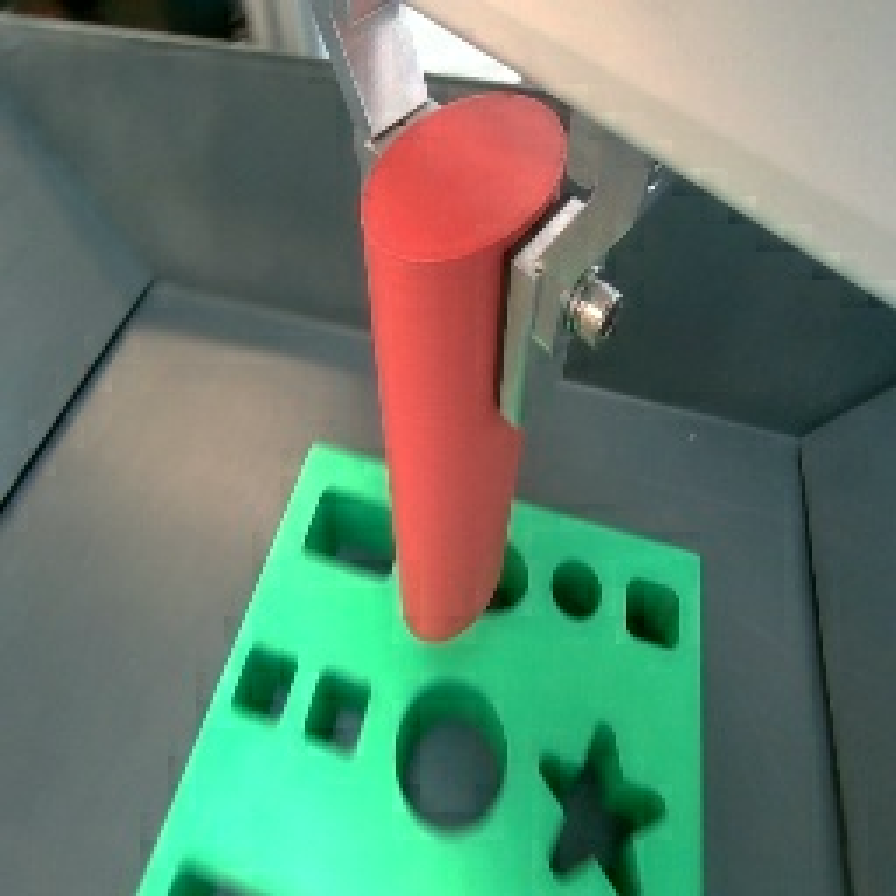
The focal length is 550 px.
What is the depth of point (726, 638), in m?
0.328
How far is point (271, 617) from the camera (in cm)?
28.8
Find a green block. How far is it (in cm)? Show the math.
Position in the image: (575, 687)
Endpoints: (225, 672), (698, 672)
Size in pixels = 698 - 225 = 473 px
Actual size ≈ 23.6 cm
Distance from the camera = focal length × actual size / size in pixels = 550 × 23.6 / 473 = 27.4 cm
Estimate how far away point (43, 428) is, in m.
0.412
